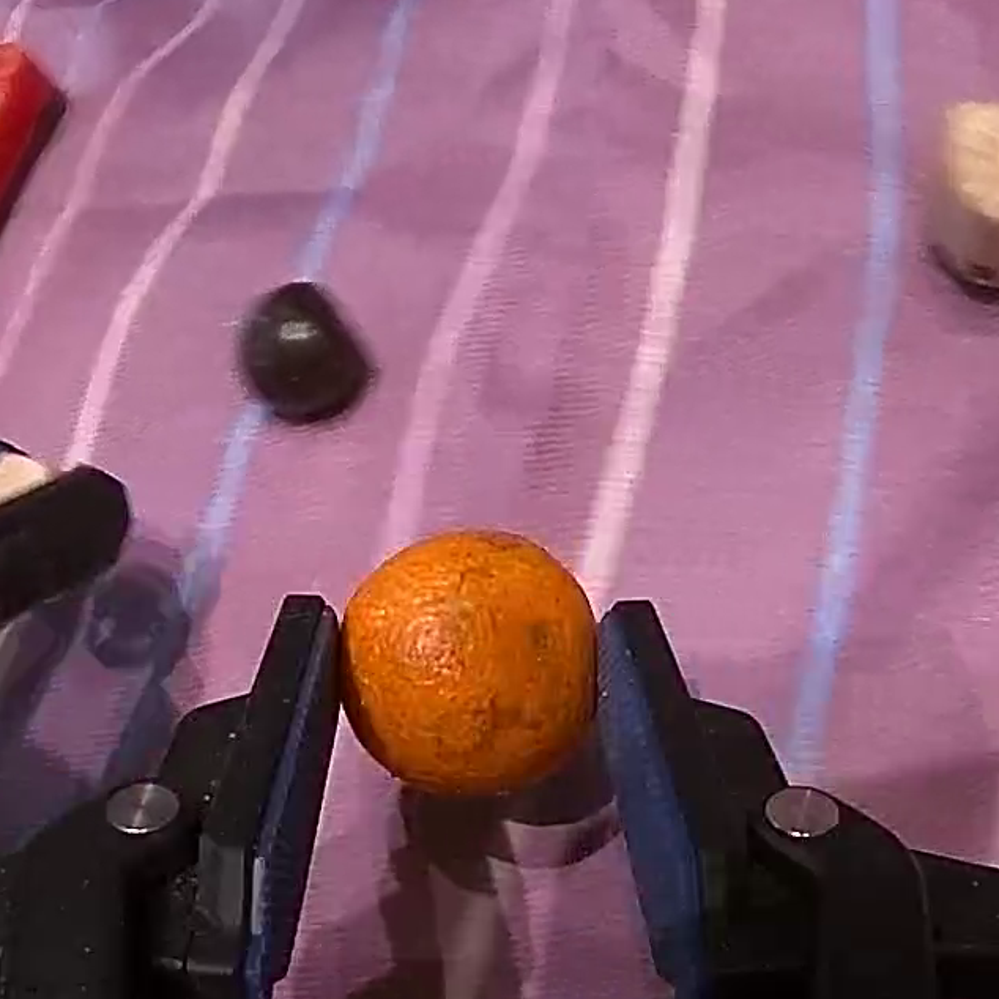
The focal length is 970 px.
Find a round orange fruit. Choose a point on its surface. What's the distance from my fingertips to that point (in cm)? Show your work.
Where the fingertips would meet: pixel (466, 640), depth: about 12.9 cm
Round orange fruit: pixel (470, 659), depth: about 11.0 cm
Forward = object depth - fingertip depth = 11.0 - 12.9 = -1.9 cm
Right of the fingertips: about 0.0 cm
Down from the fingertips: about -0.3 cm
Straight-line distance = sqrt(forward^2 + right^2 + down^2) = sqrt((-1.9)^2 + 0.0^2 + (-0.3)^2) = 1.9 cm
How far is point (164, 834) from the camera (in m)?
0.073
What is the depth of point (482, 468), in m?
0.184
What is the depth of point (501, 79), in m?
0.234
